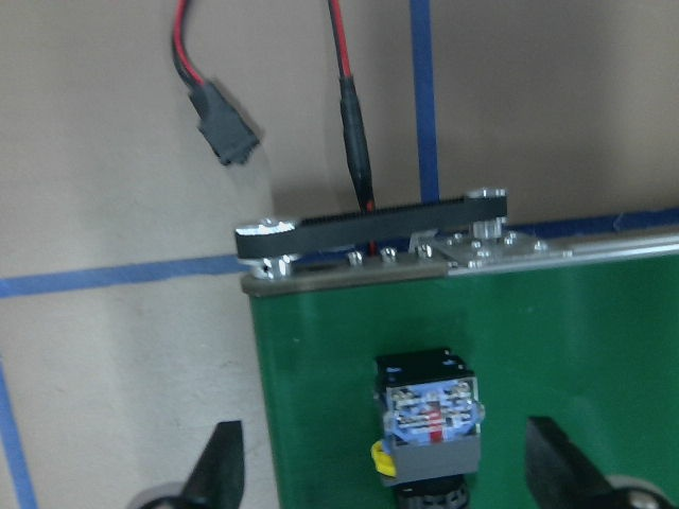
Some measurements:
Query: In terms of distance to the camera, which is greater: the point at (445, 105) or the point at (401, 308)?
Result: The point at (445, 105).
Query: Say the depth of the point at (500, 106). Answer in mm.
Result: 257 mm.
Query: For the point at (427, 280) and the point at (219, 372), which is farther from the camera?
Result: The point at (219, 372).
